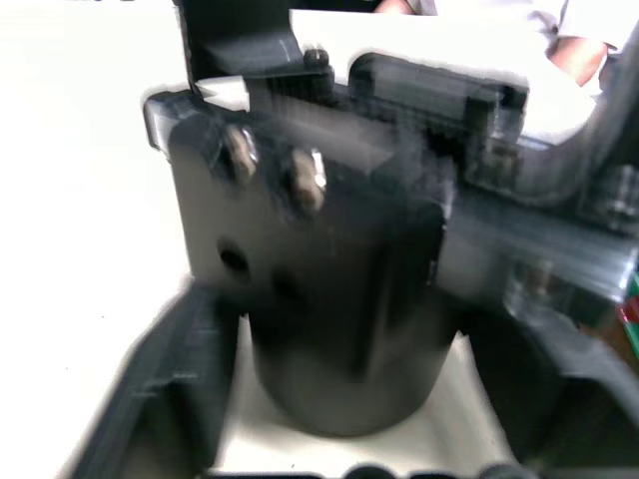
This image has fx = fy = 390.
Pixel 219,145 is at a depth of 6 cm.
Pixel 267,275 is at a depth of 6 cm.
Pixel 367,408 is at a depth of 7 cm.
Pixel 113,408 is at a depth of 5 cm.
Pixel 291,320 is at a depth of 6 cm.
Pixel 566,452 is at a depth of 6 cm.
